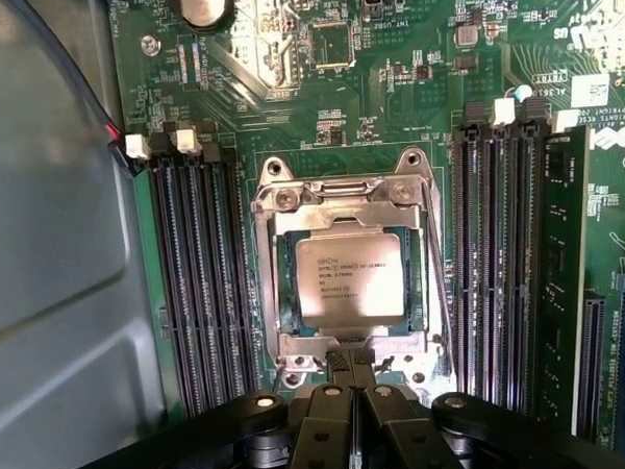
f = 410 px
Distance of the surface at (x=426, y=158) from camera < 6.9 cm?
No.
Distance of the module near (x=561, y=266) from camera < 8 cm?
No.
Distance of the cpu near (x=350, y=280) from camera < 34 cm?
Yes.
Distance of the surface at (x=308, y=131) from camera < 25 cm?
Yes.
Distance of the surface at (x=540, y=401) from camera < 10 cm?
No.
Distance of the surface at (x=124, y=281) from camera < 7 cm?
No.
